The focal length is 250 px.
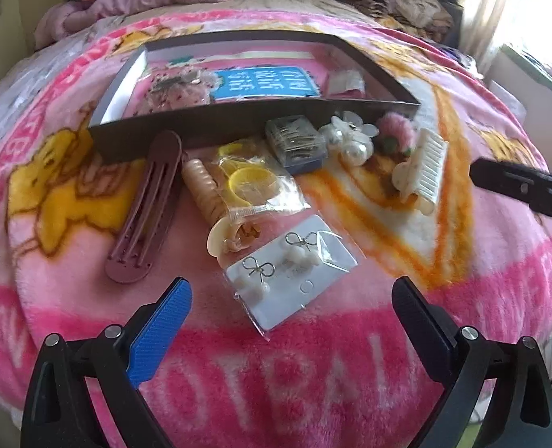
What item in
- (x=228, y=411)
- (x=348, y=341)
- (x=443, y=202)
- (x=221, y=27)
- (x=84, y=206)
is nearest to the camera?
(x=228, y=411)

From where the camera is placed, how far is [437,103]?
0.919ft

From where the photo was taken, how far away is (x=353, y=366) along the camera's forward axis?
118mm

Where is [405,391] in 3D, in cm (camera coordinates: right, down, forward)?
(7.6, 10.3, 11.0)

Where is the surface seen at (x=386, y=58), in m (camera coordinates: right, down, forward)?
(0.210, -0.318, 0.367)

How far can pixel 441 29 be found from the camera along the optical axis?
1026 millimetres

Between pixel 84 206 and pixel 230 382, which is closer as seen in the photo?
pixel 230 382

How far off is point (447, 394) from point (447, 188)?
0.668ft

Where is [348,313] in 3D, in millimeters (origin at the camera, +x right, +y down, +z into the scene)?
(41, 52, 132)

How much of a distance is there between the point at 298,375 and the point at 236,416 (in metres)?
0.041

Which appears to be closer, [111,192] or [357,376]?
[357,376]

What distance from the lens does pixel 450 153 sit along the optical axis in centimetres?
21.3

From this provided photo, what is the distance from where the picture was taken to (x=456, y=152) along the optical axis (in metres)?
0.215

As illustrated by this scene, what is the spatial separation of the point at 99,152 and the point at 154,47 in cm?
22.4

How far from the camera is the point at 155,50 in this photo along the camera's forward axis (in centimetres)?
26.5

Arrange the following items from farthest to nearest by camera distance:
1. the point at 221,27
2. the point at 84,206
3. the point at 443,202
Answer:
the point at 221,27
the point at 443,202
the point at 84,206

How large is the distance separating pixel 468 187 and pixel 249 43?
346 mm

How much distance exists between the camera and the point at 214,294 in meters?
0.133

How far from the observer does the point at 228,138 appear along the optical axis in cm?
18.5

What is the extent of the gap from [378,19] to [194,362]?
5.864 ft

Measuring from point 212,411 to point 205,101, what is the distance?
22.0 cm

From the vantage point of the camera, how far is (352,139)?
0.171 m

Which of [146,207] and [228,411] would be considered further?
[146,207]
